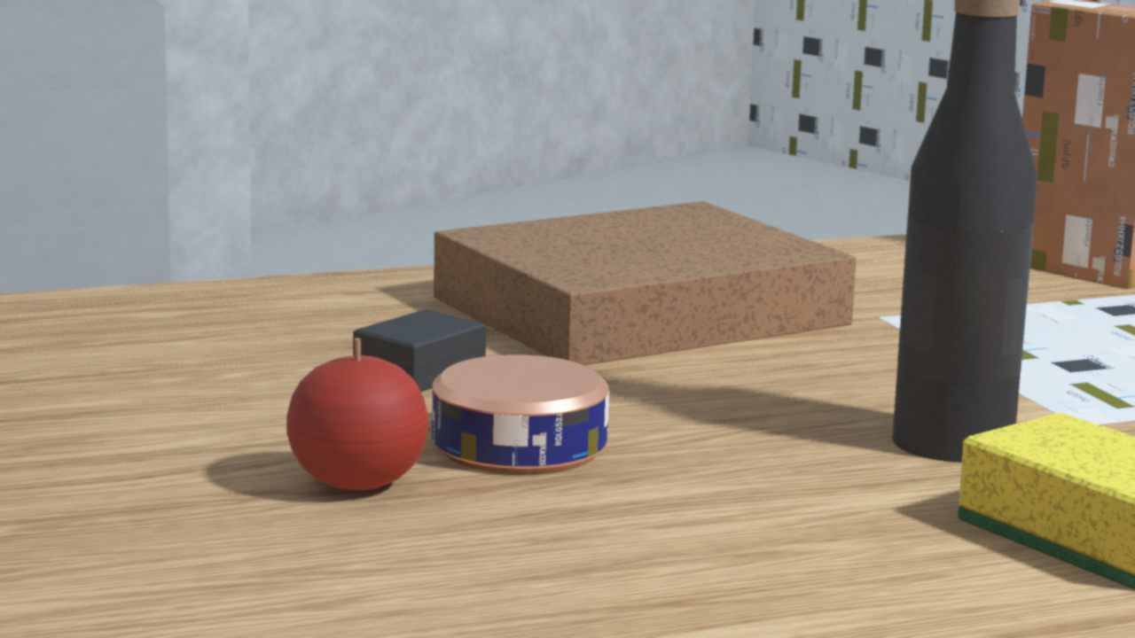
The straight-line distance between the block at x=423, y=343 and the can at x=520, y=414 is 0.14m.
The photo places the can at x=520, y=414 at a depth of 1.05m.
The z-distance from the camera to the block at x=423, y=343 is 1.17m.
The estimated depth of the box at x=642, y=281 from the camera is 1.25m.
Measured point to point, the bottle at x=966, y=247 and the box at x=642, y=281 are 0.23m apart.
